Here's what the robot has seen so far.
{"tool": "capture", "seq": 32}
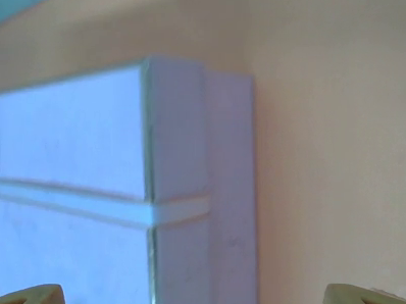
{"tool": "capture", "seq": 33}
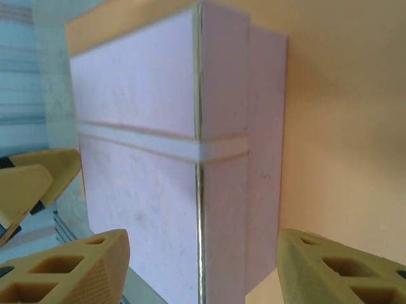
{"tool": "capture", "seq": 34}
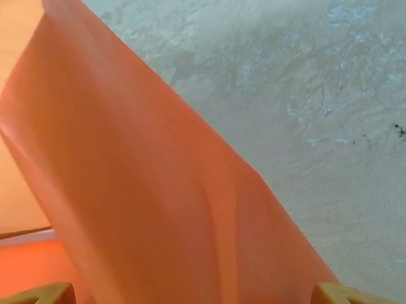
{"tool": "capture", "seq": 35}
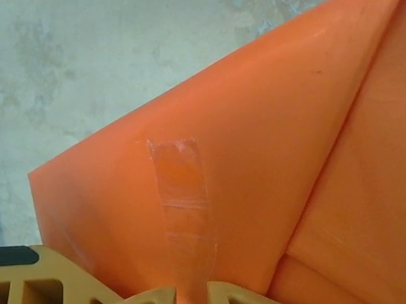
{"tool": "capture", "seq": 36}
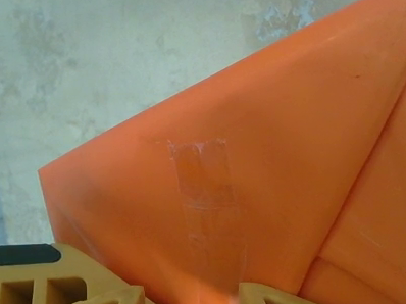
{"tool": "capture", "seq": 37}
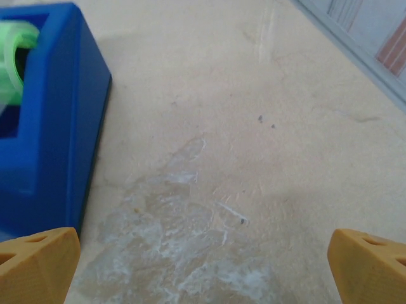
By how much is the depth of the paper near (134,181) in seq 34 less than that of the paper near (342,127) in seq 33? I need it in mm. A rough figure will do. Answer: 50 mm
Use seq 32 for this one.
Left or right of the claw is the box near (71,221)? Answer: left
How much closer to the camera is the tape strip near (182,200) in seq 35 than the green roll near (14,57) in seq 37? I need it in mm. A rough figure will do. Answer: 34 mm
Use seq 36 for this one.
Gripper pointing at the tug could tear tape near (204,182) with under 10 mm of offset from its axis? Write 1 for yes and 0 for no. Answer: 0
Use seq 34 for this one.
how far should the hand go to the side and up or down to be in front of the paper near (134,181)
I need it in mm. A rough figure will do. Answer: 11 mm to the left, 36 mm up
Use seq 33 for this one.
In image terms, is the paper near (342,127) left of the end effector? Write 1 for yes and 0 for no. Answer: 0
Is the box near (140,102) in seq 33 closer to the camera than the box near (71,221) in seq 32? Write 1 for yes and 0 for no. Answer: 1
